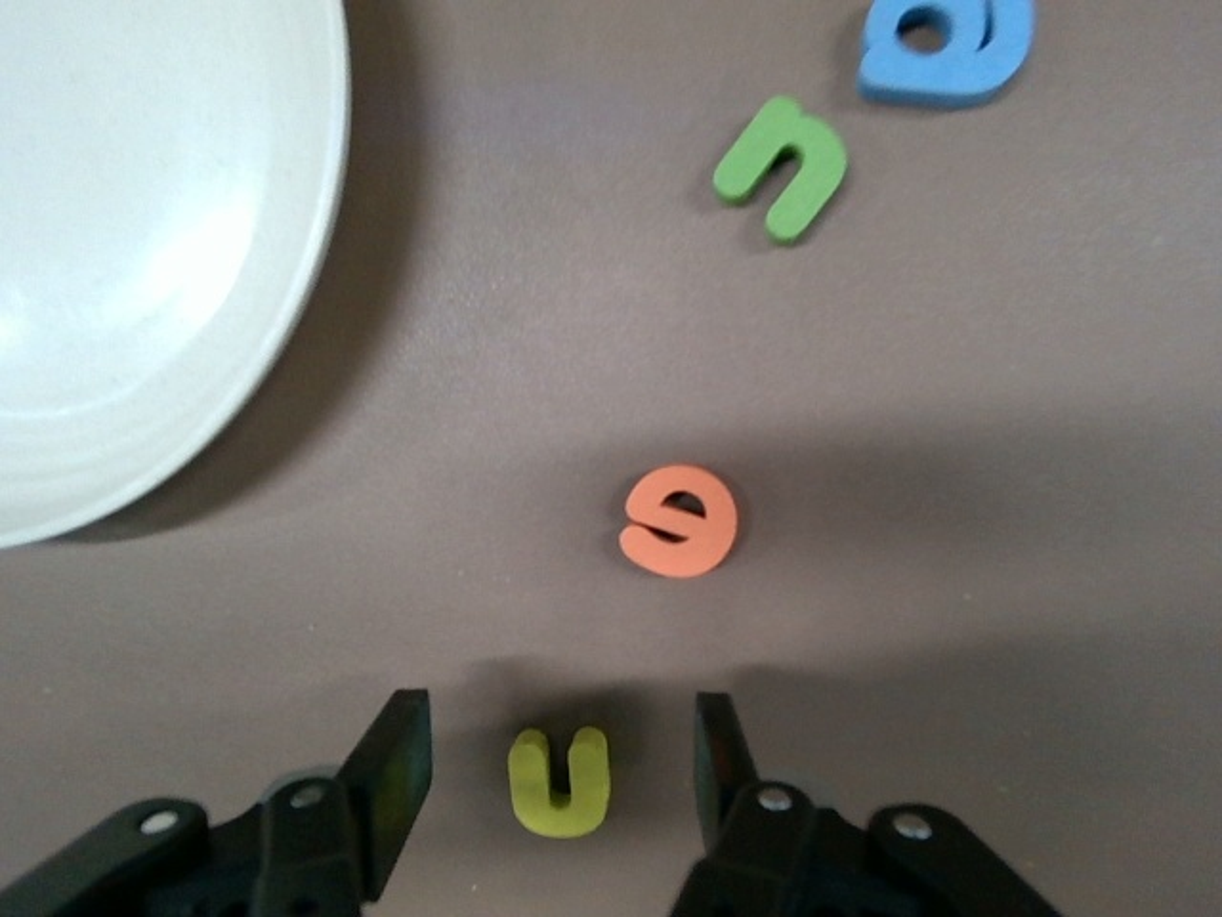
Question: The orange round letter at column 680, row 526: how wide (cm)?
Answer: Roughly 2.6 cm

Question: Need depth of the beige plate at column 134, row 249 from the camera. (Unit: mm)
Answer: Roughly 178 mm

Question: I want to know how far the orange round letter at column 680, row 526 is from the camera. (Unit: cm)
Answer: Roughly 16.7 cm

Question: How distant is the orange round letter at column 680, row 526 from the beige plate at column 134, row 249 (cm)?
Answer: Roughly 14.8 cm

